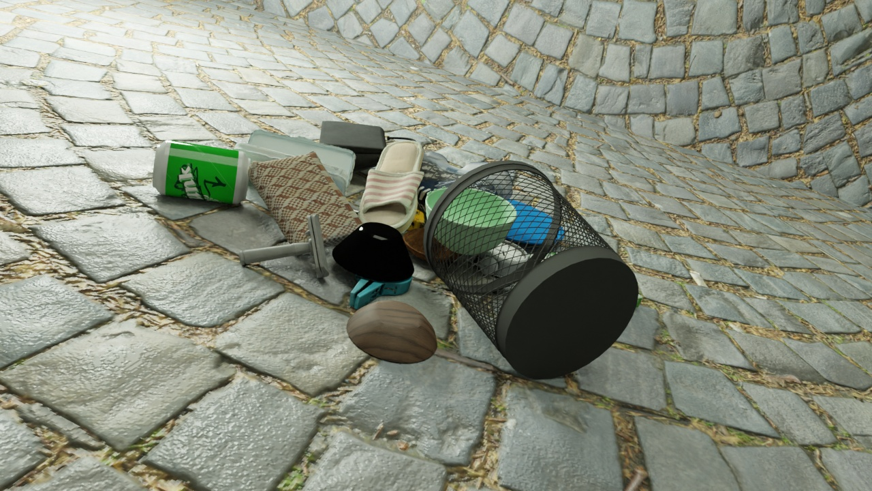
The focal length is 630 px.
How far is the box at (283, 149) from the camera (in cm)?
113.6
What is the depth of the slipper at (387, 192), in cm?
112.4
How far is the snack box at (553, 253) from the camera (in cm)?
108.6
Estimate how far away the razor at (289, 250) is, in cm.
87.3
